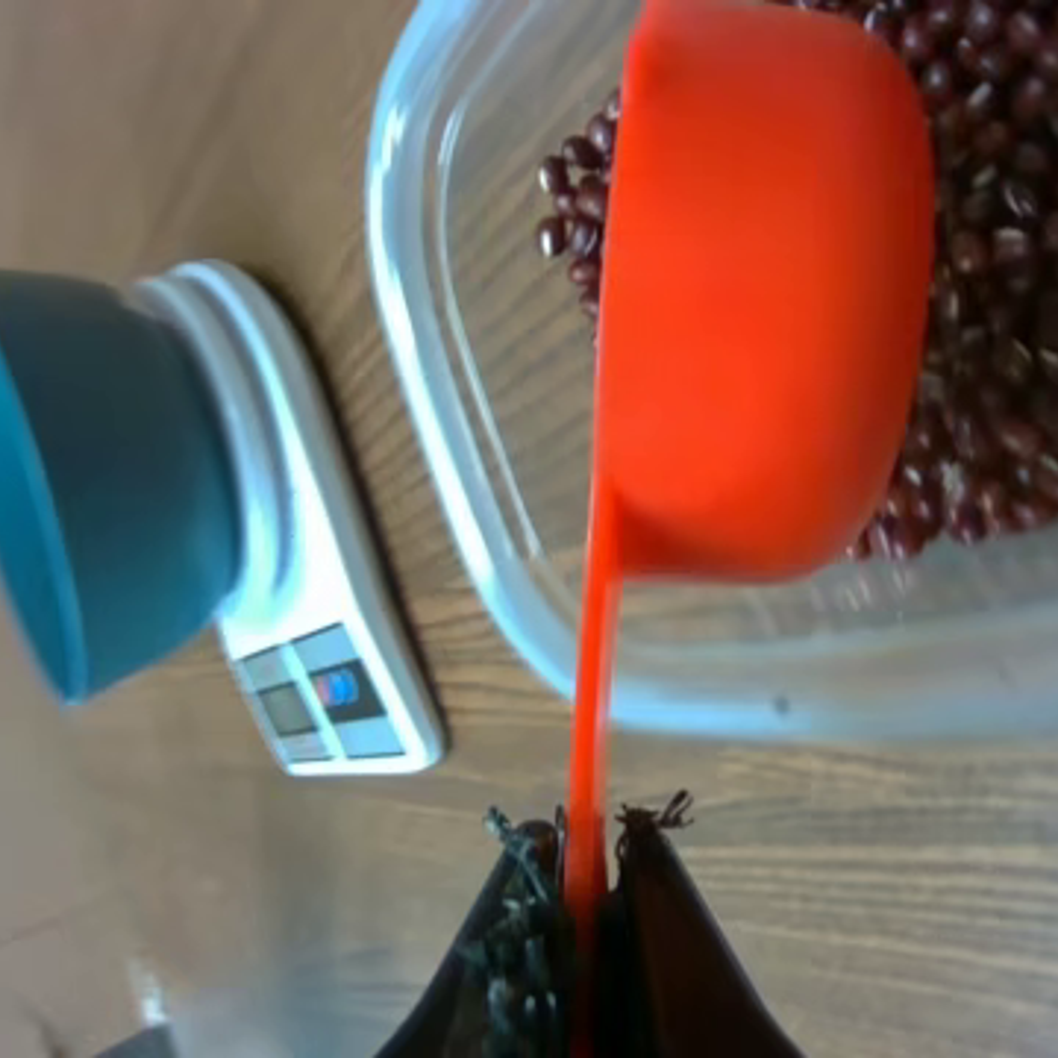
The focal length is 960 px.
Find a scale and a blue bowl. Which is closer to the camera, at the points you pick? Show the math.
Scale: pixel (312, 633), depth: about 37.3 cm
Blue bowl: pixel (77, 401), depth: about 29.8 cm
Comparison: 29.8 < 37.3
Closer to the camera: blue bowl
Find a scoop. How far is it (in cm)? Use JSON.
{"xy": [771, 239], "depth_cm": 8.9}
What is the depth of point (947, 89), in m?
0.13
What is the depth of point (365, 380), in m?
0.34
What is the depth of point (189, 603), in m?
0.34
